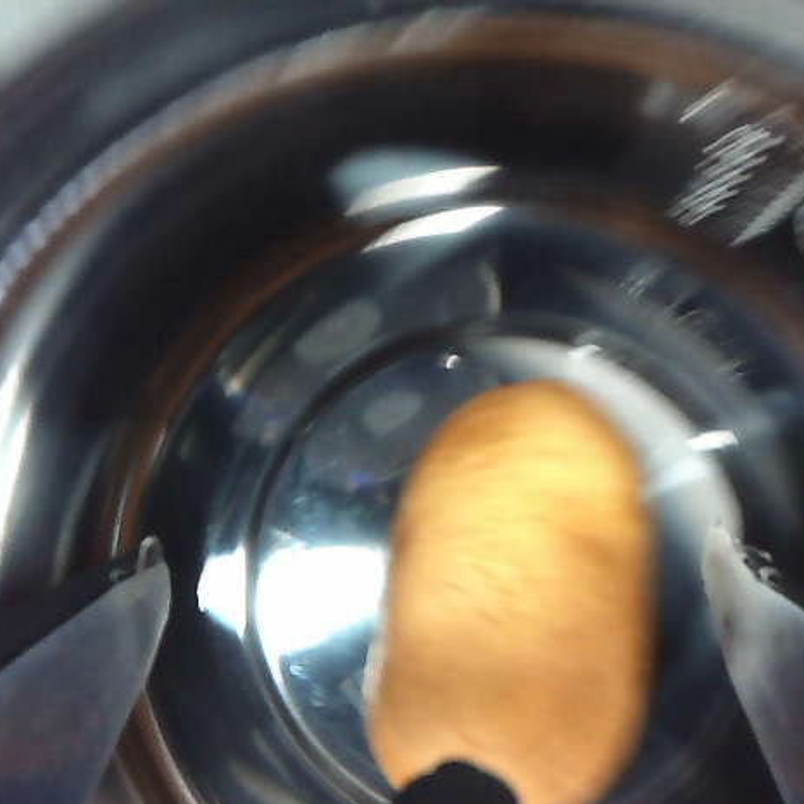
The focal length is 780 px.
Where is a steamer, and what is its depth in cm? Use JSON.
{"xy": [87, 345], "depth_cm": 16.0}
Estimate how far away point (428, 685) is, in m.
0.141
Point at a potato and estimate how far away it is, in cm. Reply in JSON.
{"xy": [516, 589], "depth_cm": 14.3}
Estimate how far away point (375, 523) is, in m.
0.223
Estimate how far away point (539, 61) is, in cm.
14.5
